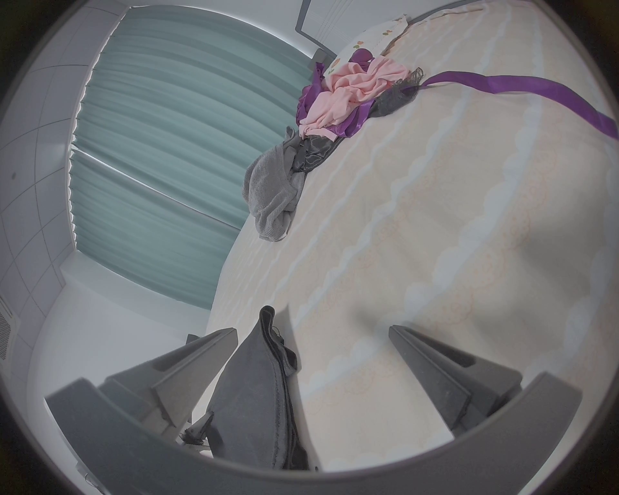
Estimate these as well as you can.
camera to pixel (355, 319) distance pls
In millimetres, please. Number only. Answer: 123
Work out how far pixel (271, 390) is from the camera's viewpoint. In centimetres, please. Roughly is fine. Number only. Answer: 14
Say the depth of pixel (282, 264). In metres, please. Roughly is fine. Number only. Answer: 0.28
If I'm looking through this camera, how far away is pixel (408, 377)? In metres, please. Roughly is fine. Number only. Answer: 0.07
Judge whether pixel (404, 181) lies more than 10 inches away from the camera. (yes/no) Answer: No
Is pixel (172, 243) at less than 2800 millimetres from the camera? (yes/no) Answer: Yes
